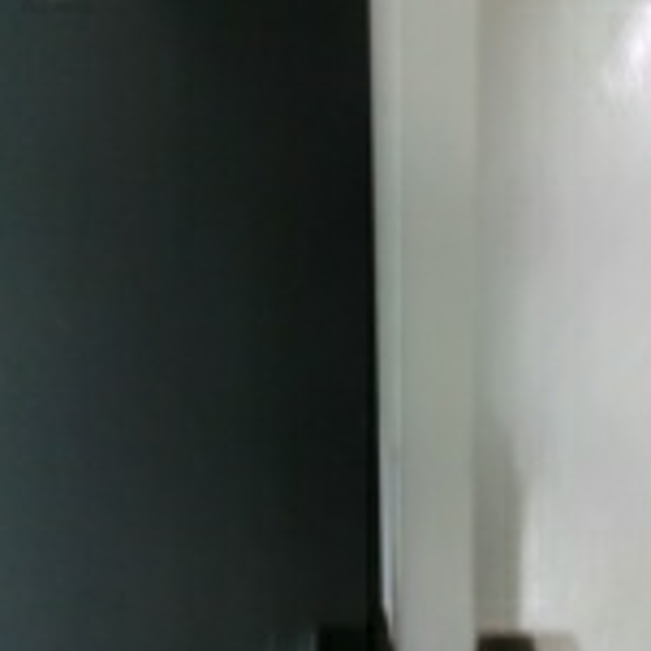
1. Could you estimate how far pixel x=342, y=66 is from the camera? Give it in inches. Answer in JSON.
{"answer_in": 4.5}
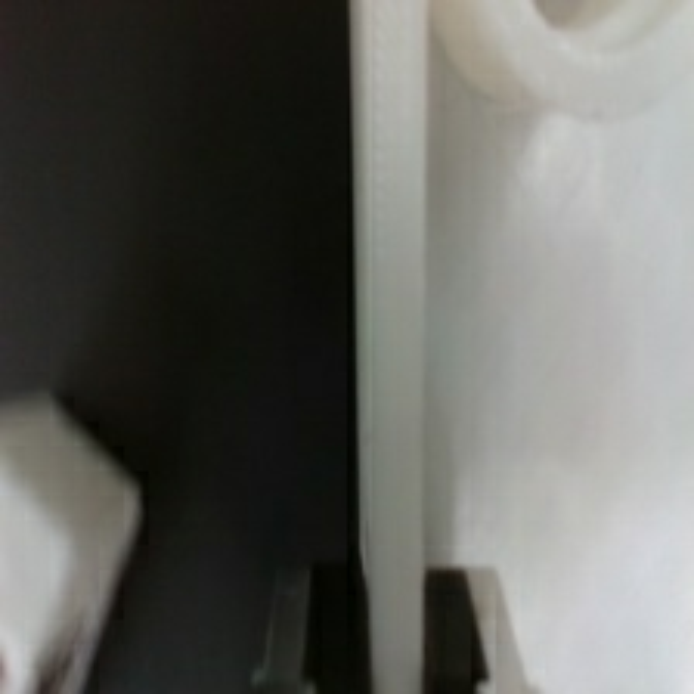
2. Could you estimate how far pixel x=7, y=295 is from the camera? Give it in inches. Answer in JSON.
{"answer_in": 5.2}
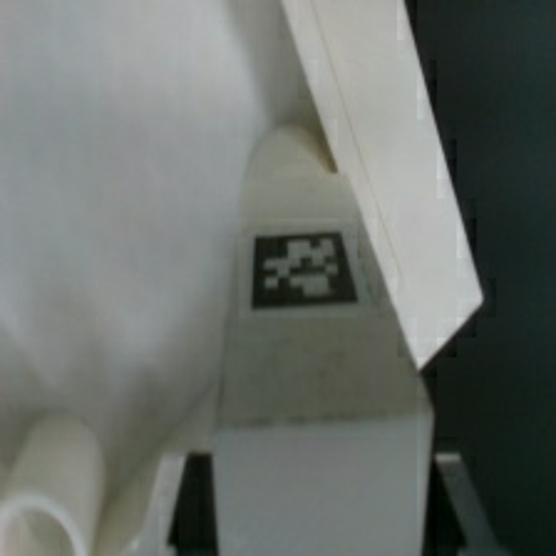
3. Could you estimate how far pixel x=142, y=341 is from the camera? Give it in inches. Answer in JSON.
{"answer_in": 6.1}
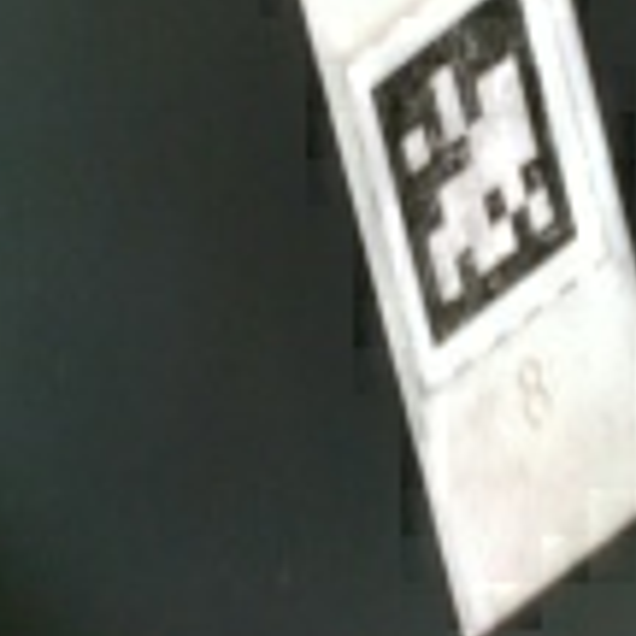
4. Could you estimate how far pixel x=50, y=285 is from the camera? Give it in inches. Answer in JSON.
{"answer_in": 6.1}
